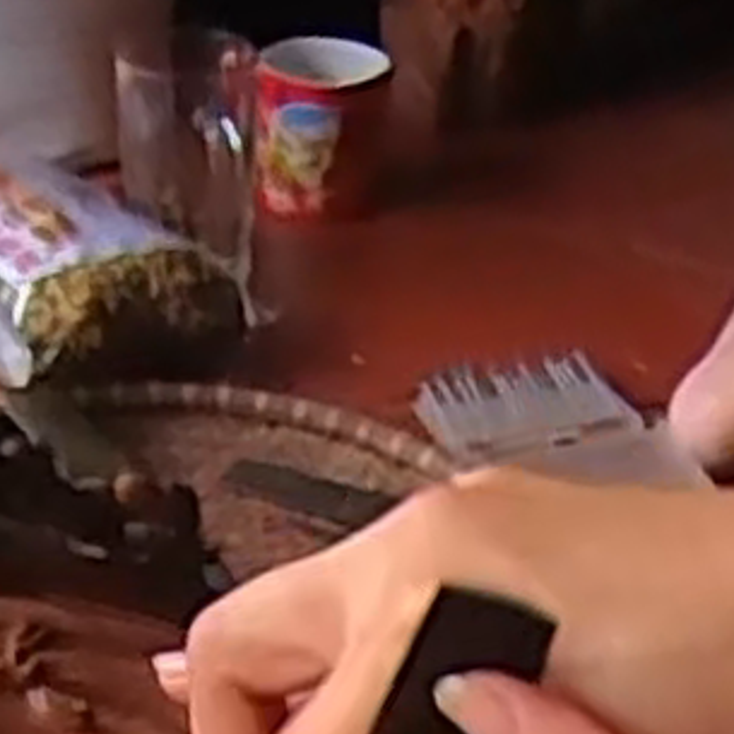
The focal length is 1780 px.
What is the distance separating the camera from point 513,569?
27.6cm

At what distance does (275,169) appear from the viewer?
3.352ft

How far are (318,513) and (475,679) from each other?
1.724 ft

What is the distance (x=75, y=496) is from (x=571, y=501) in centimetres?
16.0

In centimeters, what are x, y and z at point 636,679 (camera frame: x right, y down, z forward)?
(4.0, 4.7, 26.7)

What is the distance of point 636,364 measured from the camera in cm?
90.9

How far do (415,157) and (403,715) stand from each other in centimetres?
87.3

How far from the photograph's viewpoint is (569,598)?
27.1cm

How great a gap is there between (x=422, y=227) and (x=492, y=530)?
76.0 cm

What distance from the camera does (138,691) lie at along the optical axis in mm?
364

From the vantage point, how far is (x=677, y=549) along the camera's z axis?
27.9cm

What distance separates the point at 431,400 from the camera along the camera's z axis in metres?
0.857

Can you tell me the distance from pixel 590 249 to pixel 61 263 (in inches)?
13.22

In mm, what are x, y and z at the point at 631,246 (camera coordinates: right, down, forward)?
(153, -70, 1037)

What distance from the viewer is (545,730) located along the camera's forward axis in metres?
0.258

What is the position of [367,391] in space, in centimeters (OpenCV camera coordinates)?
(0.0, 1.2, 89.2)

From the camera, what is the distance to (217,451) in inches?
32.52
